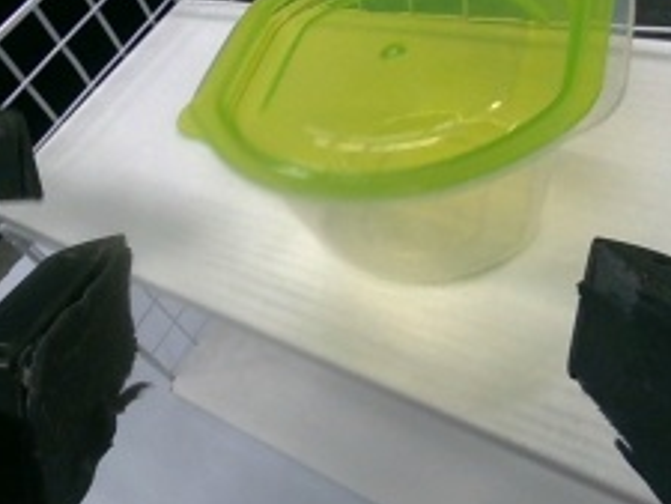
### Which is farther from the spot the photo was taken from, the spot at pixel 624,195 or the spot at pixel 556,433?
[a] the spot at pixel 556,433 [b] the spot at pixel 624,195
b

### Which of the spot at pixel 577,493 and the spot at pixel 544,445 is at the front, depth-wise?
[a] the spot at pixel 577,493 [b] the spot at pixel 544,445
b

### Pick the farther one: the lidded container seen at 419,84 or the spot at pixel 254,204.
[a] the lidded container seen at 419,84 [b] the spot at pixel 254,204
b

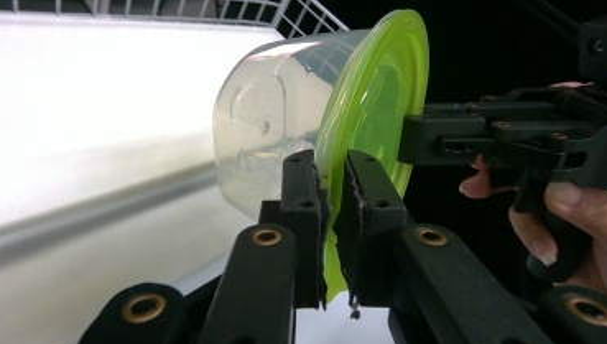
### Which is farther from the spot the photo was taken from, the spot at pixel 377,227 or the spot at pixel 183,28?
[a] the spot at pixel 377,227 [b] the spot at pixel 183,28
b

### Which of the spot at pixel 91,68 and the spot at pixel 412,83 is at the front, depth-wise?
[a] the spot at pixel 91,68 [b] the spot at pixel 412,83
b

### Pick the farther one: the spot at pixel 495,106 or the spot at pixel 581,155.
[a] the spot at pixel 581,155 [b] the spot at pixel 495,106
b

